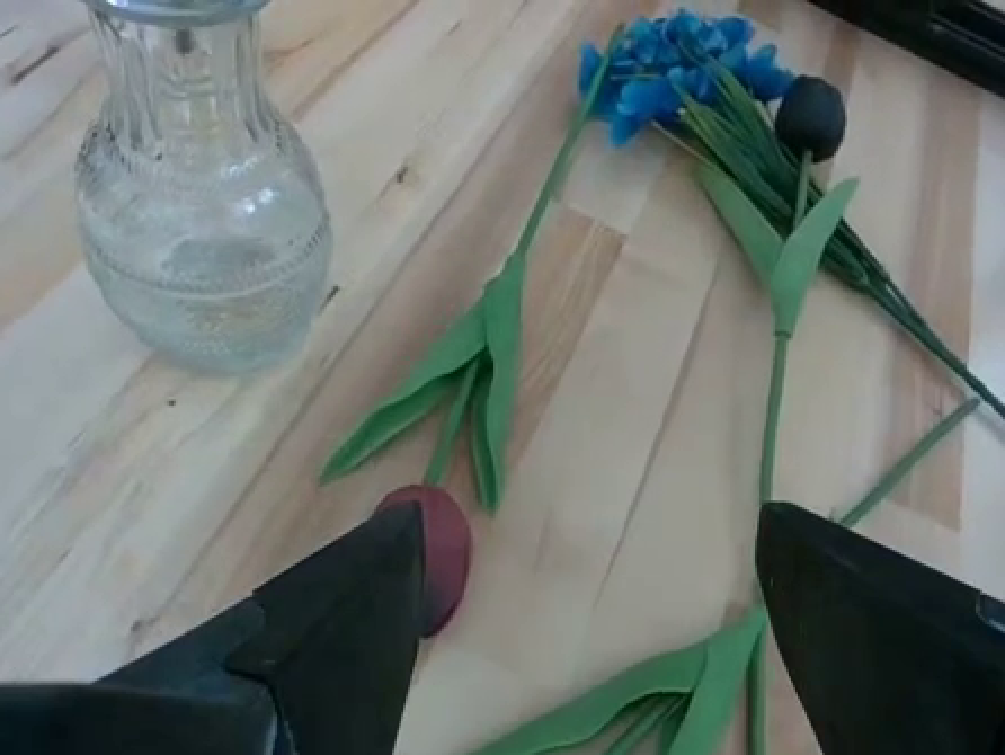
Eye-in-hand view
(1) What's the near-black bud's width?
(a) 2 cm
(b) 3 cm
Solution: b
(2) Report the depth value at the near-black bud.
(a) 36 cm
(b) 61 cm
Solution: a
